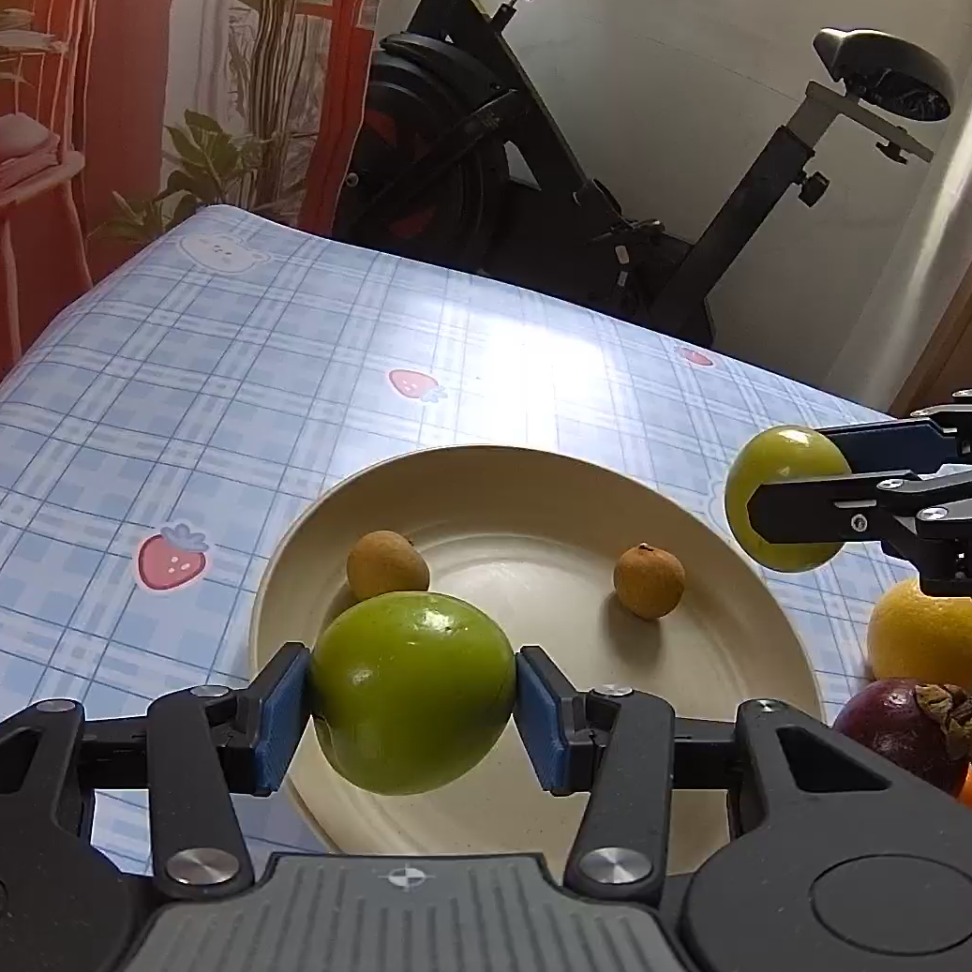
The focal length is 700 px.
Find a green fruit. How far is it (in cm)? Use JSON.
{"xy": [414, 672], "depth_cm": 12.7}
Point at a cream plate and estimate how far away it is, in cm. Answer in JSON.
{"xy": [524, 532], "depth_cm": 29.7}
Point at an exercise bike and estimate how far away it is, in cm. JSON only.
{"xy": [430, 186], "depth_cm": 114.7}
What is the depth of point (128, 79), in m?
0.675
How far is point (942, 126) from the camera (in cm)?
75.8
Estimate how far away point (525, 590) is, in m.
0.275
